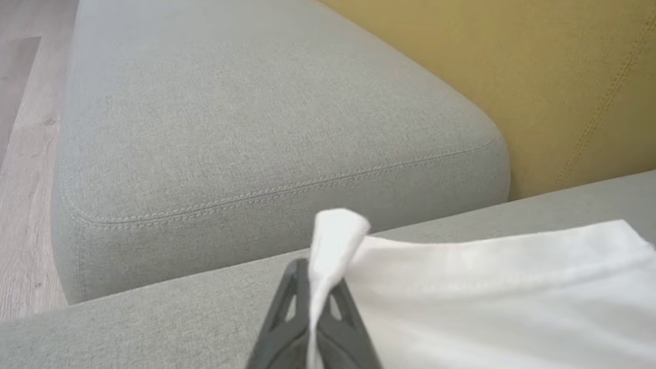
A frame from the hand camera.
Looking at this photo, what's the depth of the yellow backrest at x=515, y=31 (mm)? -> 545 millimetres or so.
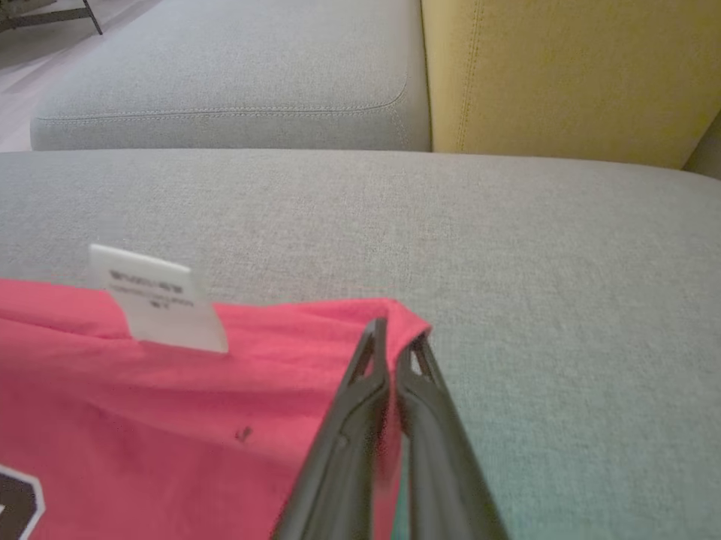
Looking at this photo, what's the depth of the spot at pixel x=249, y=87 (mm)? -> 491 millimetres or so.
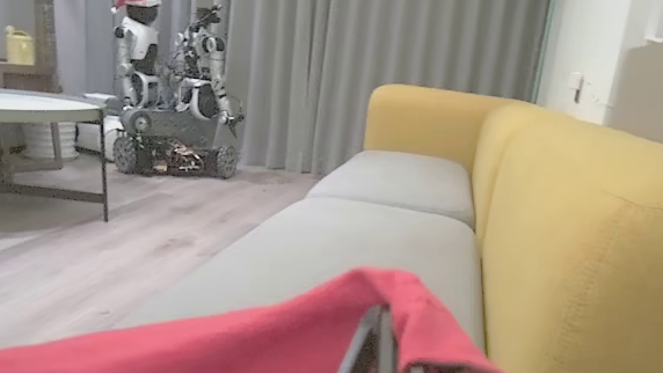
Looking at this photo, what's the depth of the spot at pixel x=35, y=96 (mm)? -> 2570 millimetres or so.
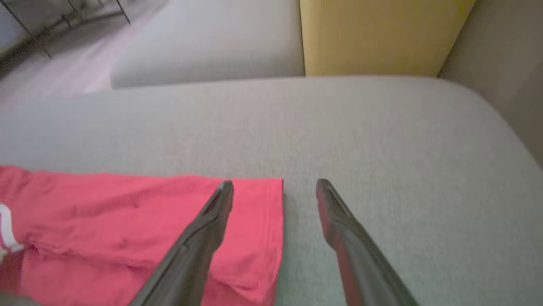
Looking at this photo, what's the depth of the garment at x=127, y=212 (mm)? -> 222 millimetres or so.
